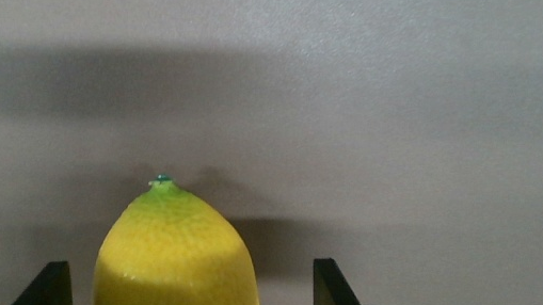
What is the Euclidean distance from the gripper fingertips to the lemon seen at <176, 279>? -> 1.3 in.
